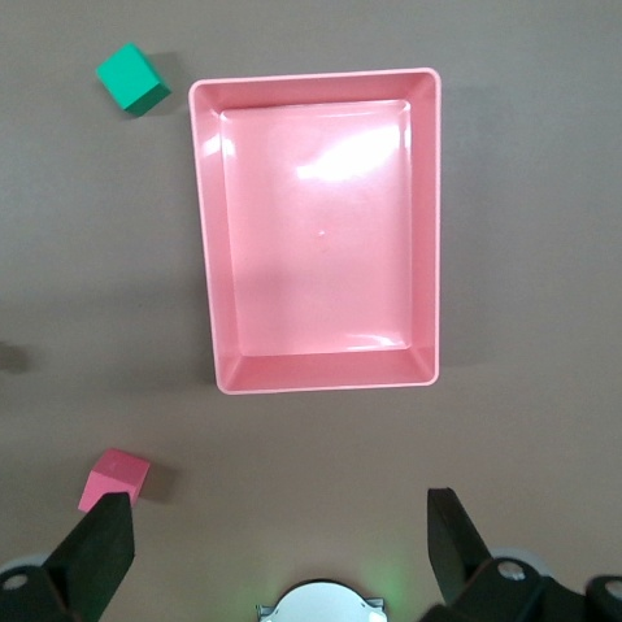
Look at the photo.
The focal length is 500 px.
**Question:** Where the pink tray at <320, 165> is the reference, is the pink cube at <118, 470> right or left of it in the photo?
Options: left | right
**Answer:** left

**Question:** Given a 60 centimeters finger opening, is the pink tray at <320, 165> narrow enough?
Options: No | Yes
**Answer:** Yes

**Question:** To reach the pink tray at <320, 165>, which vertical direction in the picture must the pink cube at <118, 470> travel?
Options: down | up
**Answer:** up

